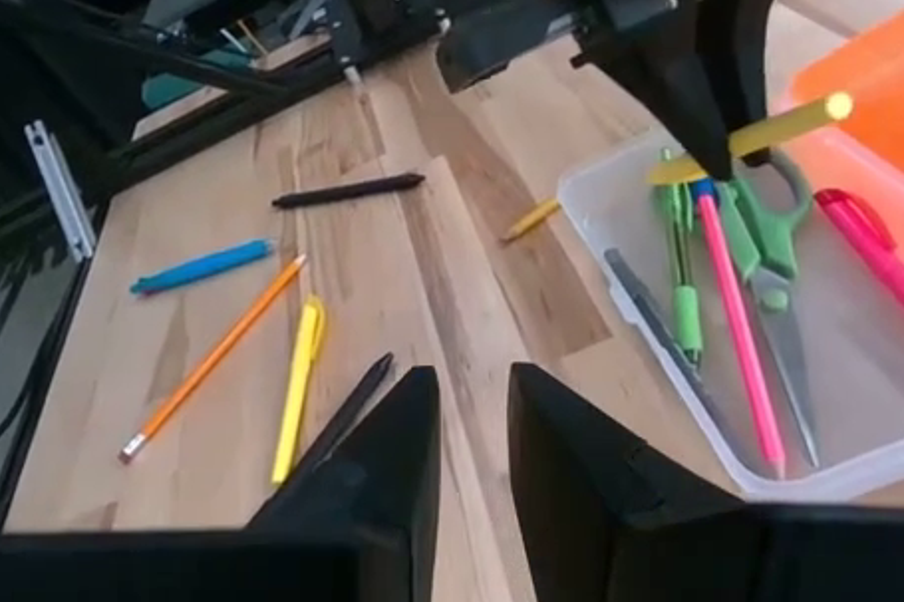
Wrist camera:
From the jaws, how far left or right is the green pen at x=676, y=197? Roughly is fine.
14 centimeters to the right
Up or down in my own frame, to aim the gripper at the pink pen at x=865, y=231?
down
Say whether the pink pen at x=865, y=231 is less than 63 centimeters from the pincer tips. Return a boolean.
true
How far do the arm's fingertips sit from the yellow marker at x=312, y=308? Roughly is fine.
33 centimeters
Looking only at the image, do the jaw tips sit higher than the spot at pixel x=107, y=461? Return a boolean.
true
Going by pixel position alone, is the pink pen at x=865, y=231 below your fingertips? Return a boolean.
false
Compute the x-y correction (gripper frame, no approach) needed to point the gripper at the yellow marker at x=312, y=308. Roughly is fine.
7 centimeters to the left / 11 centimeters down
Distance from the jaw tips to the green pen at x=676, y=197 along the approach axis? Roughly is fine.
24 centimeters
